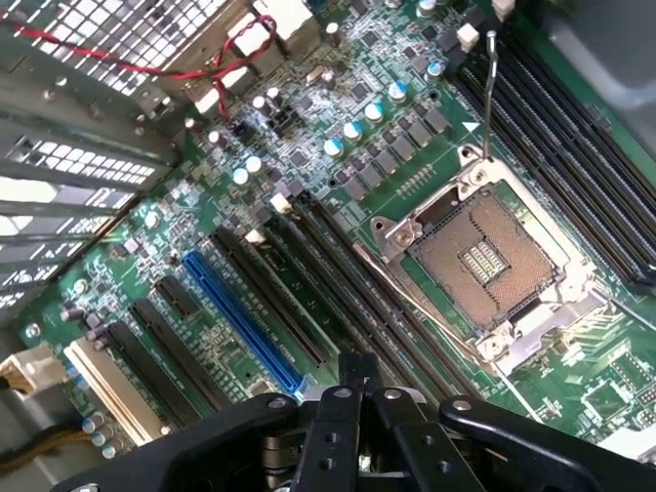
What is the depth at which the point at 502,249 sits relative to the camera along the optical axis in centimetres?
19.9

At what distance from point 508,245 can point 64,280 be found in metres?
0.246

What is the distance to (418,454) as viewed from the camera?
79 mm

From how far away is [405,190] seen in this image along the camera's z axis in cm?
20.4

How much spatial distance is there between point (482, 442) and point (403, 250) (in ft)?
0.373

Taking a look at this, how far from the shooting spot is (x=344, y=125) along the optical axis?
0.207 metres

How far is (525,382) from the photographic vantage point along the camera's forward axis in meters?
0.203

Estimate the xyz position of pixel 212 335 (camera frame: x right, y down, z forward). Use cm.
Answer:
(-6.3, 4.7, 22.3)

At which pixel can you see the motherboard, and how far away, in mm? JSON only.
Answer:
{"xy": [206, 256], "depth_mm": 221}

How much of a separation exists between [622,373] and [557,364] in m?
0.031

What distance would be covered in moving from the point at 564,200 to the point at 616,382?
9.4cm

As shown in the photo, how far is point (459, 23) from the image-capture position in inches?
7.80

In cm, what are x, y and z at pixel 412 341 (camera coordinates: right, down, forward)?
(4.4, 4.7, 20.8)

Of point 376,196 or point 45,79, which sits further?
point 376,196

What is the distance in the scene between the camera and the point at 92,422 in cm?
22.6

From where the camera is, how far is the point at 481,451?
98 mm

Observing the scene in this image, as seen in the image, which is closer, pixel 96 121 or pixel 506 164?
pixel 96 121
